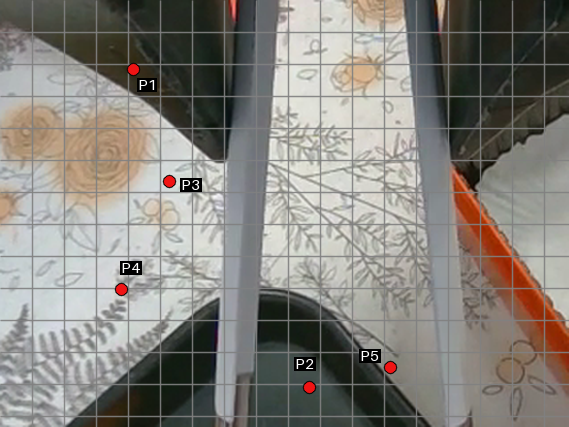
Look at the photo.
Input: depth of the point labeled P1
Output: 98 millimetres
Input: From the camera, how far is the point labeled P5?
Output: 276 millimetres
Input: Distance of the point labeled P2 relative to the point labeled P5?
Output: 31 millimetres
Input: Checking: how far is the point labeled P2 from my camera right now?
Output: 280 millimetres
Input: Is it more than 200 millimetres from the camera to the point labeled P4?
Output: yes
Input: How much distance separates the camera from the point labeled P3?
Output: 331 millimetres
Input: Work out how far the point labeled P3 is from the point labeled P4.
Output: 50 millimetres
